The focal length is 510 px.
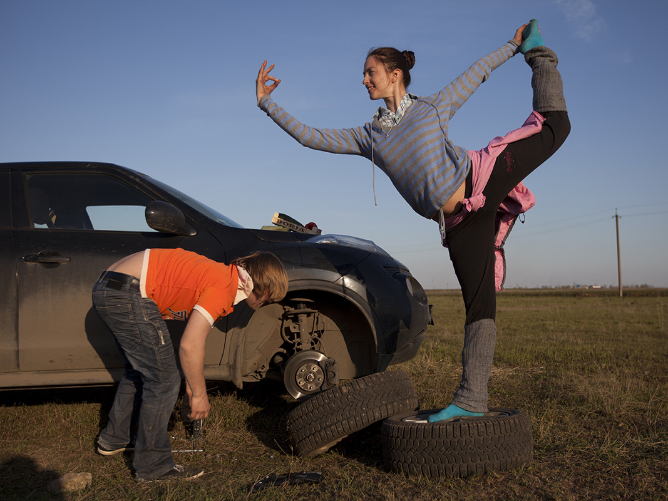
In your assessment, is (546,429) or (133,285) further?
(546,429)

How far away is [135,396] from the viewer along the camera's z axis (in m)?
3.14

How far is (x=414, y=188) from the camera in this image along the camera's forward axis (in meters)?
2.49

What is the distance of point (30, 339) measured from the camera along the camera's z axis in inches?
123

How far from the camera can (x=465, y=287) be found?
102 inches

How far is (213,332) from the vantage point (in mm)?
3252

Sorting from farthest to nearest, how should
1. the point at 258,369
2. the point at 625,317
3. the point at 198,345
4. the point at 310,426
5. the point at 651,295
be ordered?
the point at 651,295 > the point at 625,317 > the point at 258,369 > the point at 310,426 > the point at 198,345

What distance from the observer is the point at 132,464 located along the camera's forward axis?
289 centimetres

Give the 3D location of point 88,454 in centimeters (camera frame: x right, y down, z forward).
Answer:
(-151, 126, 313)

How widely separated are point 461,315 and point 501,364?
29.4ft

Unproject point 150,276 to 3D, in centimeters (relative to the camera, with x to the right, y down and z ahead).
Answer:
(-97, 14, 270)

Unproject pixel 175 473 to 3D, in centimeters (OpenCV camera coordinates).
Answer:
(-84, 118, 271)

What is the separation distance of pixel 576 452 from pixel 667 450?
0.46 metres

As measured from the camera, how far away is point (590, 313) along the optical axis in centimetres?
1584

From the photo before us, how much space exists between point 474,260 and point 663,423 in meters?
2.12

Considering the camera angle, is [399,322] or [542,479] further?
[399,322]

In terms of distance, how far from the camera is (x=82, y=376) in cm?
315

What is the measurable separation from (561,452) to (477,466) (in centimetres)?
69

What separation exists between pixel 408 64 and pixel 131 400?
2.54m

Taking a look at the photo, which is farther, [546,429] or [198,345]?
[546,429]

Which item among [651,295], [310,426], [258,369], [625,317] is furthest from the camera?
[651,295]

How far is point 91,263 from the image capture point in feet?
10.5

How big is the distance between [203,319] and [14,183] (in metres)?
2.05
